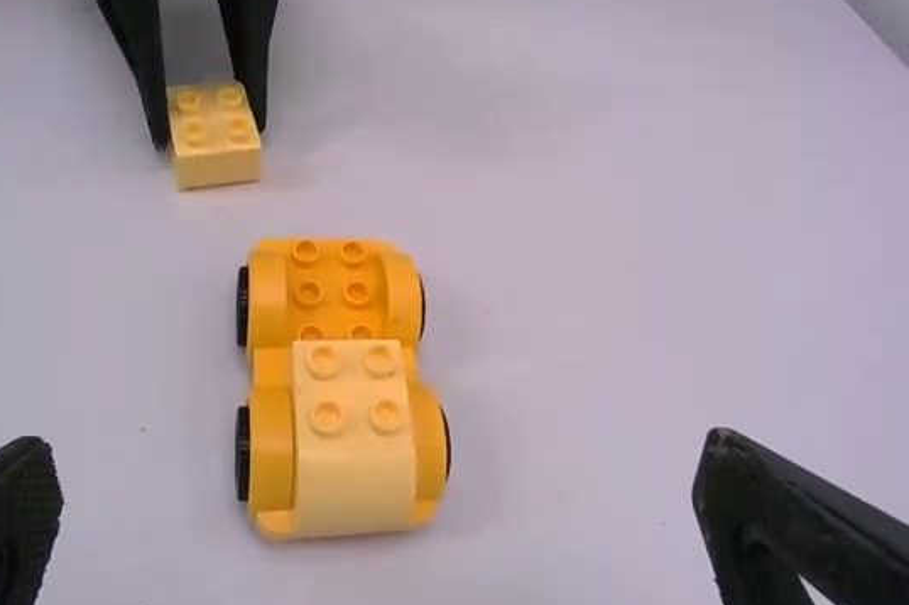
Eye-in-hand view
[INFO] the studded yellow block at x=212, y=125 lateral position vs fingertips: left 61 mm
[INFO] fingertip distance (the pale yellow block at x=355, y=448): 81 mm
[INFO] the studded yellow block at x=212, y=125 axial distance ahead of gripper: 171 mm
